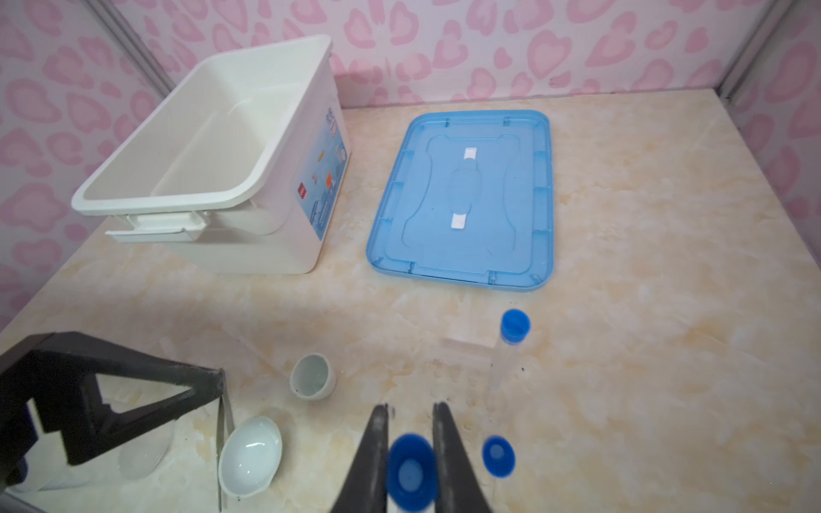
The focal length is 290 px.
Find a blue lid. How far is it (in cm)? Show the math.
Pixel: (463, 223)
Endpoints: (381, 200), (552, 200)
Apparent span = 552 - 381 = 171 px
Real span ≈ 25.2 cm
Depth = focal length * real span / apparent span = 290 * 25.2 / 171 = 42.7 cm
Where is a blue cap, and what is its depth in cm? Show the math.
Pixel: (497, 451)
Endpoints: (482, 456), (515, 456)
Apparent span = 515 - 482 = 33 px
Real span ≈ 1.5 cm
Depth = focal length * real span / apparent span = 290 * 1.5 / 33 = 13.2 cm
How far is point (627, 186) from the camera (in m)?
0.40
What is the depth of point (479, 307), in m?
0.35
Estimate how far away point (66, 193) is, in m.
0.60
